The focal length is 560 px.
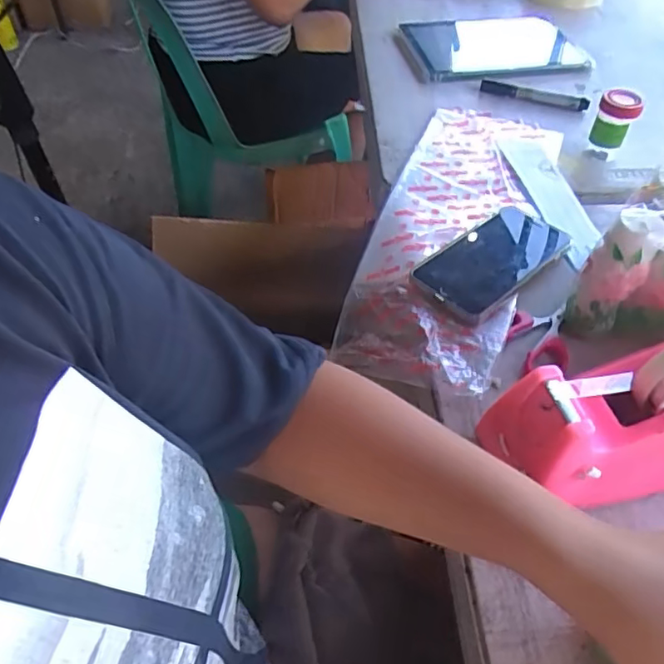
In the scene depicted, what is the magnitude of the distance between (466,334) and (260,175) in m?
1.113

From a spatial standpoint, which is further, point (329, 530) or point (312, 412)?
point (329, 530)

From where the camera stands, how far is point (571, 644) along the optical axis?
332mm

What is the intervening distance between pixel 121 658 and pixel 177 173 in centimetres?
134.5

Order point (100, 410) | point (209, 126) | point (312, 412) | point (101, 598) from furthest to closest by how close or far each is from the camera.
point (209, 126) > point (312, 412) > point (100, 410) > point (101, 598)

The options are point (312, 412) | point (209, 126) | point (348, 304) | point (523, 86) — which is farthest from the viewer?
point (209, 126)

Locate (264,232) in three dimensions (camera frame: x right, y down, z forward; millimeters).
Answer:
(-98, -143, 802)

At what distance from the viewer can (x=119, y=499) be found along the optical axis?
0.711 feet

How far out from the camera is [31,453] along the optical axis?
0.187 meters

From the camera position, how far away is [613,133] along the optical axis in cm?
62.8

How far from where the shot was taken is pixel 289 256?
0.862 meters

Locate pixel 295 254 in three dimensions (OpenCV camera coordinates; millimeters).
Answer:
(-56, -119, 854)

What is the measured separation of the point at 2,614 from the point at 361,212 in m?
1.123

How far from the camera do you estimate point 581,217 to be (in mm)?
583

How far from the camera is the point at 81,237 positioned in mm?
237

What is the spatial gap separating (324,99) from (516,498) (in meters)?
1.095

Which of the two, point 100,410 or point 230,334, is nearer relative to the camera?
point 100,410

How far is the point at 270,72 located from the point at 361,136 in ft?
0.835

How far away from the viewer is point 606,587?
0.220 m

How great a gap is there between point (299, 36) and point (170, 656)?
50.64 inches

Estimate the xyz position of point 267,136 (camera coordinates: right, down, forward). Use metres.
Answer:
(-0.146, -0.444, 1.255)

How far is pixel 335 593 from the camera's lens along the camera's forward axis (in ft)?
1.675

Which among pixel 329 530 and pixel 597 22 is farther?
pixel 597 22
